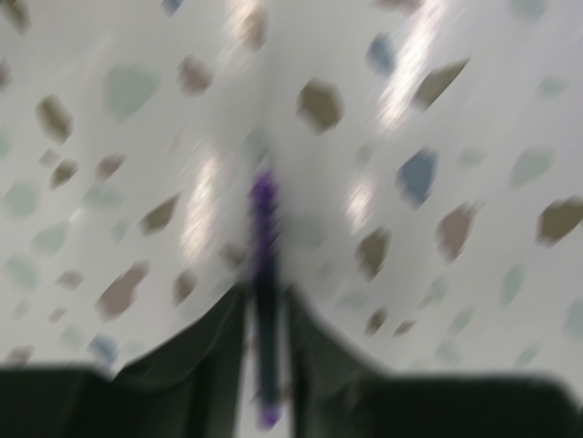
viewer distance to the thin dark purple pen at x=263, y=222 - 0.134m.
